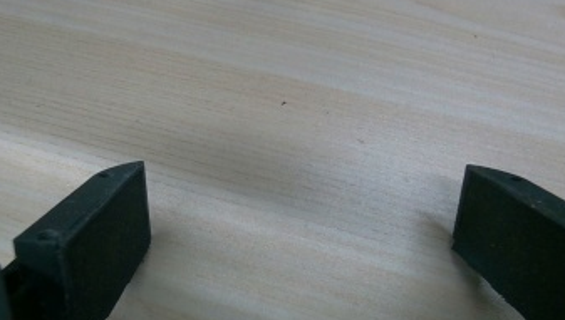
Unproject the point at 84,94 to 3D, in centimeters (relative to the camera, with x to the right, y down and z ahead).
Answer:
(-6.9, -2.3, 12.3)

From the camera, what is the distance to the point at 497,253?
0.075 m

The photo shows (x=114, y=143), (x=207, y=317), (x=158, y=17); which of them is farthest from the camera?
(x=158, y=17)

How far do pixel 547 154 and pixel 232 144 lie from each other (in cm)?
10.0

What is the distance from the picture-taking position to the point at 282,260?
0.099 metres

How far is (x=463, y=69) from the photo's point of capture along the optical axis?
0.437ft

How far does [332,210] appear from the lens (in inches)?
4.20

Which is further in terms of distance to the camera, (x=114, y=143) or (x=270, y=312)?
(x=114, y=143)

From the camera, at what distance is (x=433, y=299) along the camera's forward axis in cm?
9.6

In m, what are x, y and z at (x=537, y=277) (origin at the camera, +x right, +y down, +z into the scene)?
(0.045, 0.021, 0.066)

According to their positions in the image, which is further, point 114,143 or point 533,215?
point 114,143

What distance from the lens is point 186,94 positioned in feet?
0.408

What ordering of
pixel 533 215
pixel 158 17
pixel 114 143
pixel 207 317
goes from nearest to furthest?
pixel 533 215
pixel 207 317
pixel 114 143
pixel 158 17

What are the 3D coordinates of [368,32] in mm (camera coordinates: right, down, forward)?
(33, -49, 141)

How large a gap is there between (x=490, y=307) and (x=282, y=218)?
0.058m

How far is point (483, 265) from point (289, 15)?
0.361 ft

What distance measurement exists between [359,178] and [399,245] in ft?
0.073

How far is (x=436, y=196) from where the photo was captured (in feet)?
0.360

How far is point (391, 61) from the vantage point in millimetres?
134

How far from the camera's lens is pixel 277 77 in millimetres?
129

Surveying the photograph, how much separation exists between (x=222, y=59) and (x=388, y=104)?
6.1 cm

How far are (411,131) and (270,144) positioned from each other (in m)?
0.046
